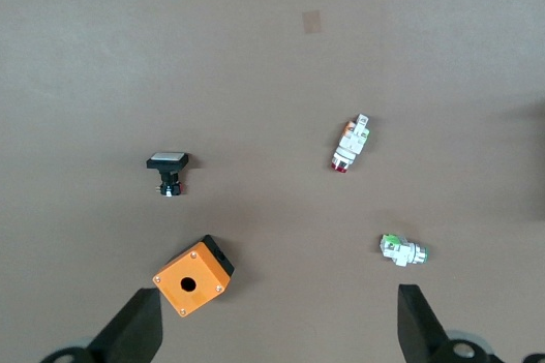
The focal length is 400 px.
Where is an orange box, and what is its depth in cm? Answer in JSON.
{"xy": [194, 278], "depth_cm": 54.5}
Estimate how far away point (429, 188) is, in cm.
57.4
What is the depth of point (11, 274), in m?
0.630
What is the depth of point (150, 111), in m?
0.577
